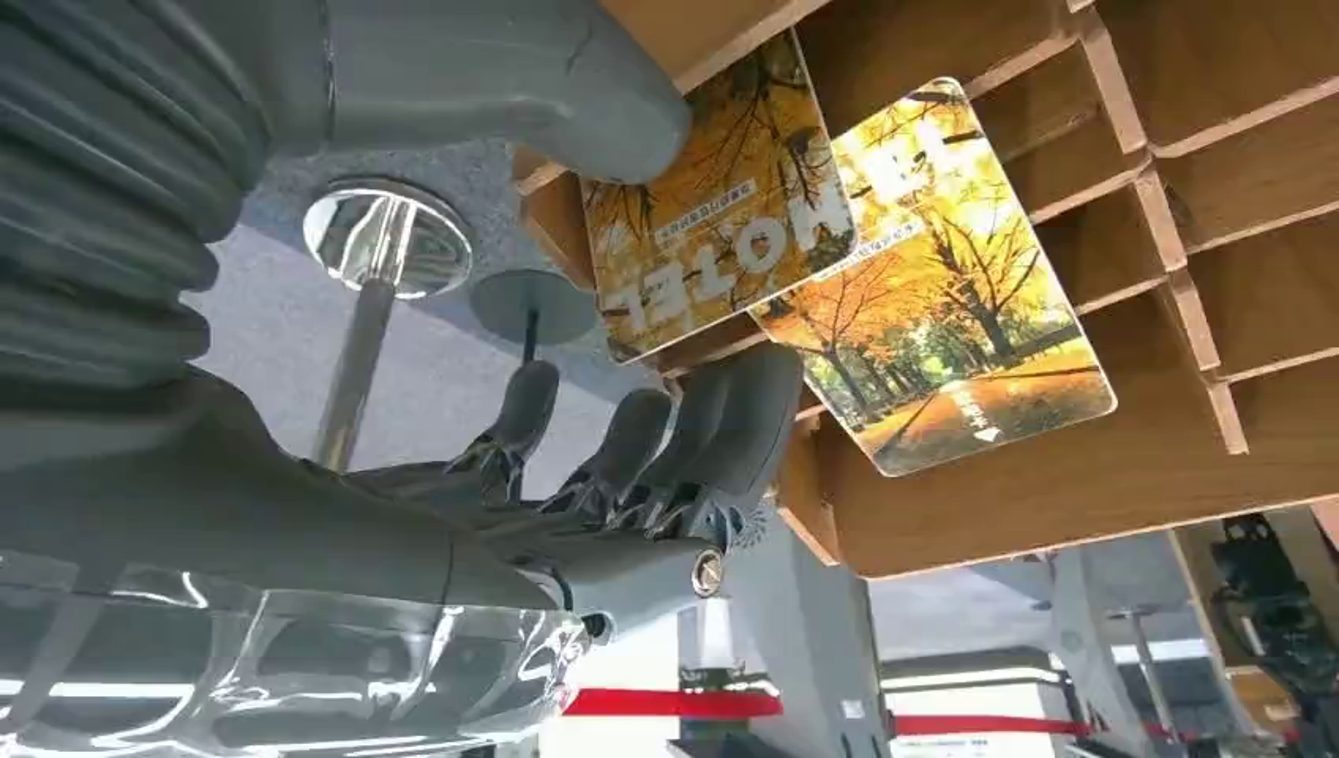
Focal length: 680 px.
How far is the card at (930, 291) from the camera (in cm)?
13.2
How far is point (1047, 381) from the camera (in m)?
0.143
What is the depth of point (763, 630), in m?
1.293
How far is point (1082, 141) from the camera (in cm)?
11.9
